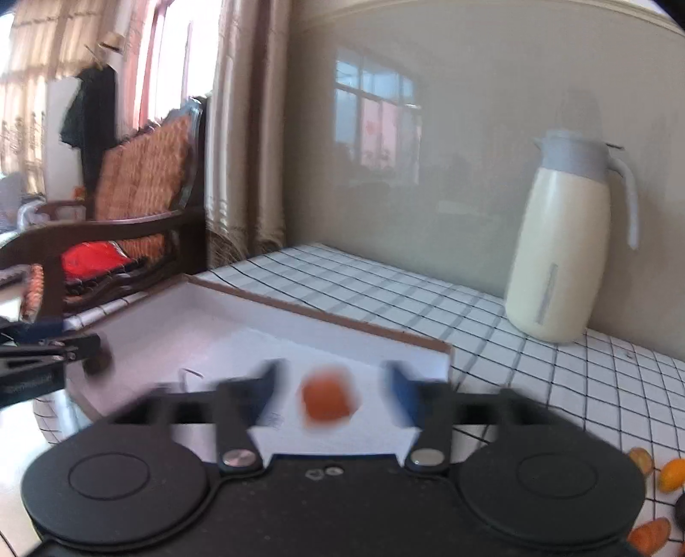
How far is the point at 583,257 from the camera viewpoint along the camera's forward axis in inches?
11.96

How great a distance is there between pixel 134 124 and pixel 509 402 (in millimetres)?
2159

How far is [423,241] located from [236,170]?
1.423 ft

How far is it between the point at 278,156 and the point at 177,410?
27.17 inches

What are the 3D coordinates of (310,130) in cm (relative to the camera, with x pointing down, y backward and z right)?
(-37.1, -66.6, -5.8)

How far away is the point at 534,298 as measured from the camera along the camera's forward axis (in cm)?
35.5

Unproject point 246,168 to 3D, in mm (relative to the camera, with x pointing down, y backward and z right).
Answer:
(-282, -672, -204)

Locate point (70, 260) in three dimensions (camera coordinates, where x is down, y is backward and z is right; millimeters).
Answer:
(-104, -772, -865)

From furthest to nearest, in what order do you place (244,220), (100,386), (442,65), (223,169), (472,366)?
(244,220)
(223,169)
(442,65)
(472,366)
(100,386)

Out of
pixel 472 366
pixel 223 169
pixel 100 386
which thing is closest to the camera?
pixel 100 386

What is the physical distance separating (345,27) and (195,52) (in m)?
1.019

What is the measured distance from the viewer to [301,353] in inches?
12.83

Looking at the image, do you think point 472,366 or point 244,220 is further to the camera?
point 244,220

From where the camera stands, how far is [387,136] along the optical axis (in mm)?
556

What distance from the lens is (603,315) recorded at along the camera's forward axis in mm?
380

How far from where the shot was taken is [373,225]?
63.1cm

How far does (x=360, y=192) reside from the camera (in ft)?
2.073

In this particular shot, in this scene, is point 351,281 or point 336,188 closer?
point 351,281

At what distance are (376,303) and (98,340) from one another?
1.163 feet

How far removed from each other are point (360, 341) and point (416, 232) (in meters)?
0.337

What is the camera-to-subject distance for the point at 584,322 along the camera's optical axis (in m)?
0.340

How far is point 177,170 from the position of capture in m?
0.779

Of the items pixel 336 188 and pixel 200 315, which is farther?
pixel 336 188
